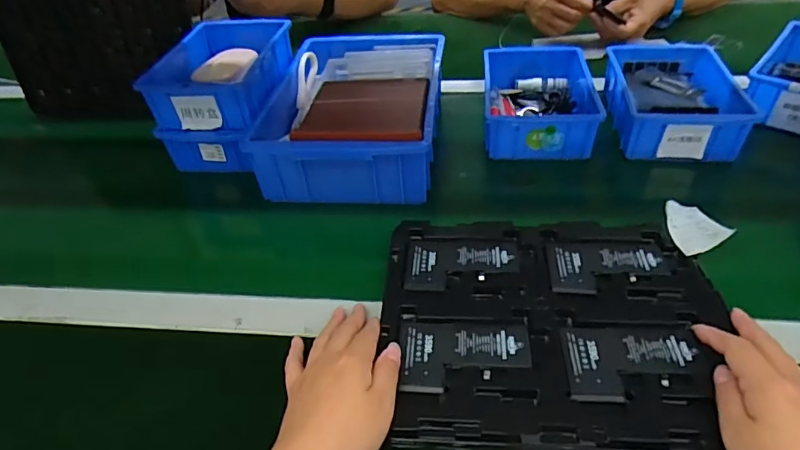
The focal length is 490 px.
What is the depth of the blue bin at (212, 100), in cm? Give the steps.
Endpoints: (134, 83), (280, 82)
True span ≈ 19.4 cm
Apparent span = √((280 - 134)² + (83 - 82)²) = 146 px
Depth = focal length · true span / apparent span = 490 · 19.4 / 146 = 65.1 cm
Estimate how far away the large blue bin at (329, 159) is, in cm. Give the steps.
Endpoints: (245, 137), (435, 136)
True span ≈ 24.4 cm
Apparent span = √((435 - 245)² + (137 - 136)²) = 190 px
Depth = focal length · true span / apparent span = 490 · 24.4 / 190 = 62.9 cm
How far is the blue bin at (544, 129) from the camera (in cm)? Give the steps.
Endpoints: (484, 110), (606, 110)
True span ≈ 15.9 cm
Apparent span = 606 - 484 = 122 px
Depth = focal length · true span / apparent span = 490 · 15.9 / 122 = 63.9 cm
